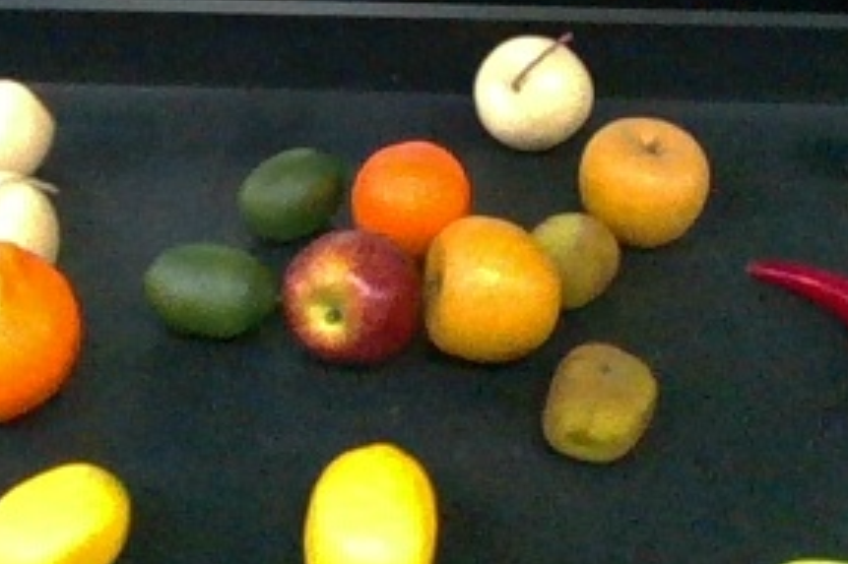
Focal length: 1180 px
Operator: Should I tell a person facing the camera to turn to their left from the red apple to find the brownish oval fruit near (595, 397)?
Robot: yes
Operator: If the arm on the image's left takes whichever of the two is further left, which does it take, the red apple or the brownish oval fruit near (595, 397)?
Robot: the red apple
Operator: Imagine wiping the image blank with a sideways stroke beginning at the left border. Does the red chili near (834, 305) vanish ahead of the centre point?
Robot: no
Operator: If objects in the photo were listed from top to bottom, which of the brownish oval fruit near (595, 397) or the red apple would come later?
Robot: the brownish oval fruit
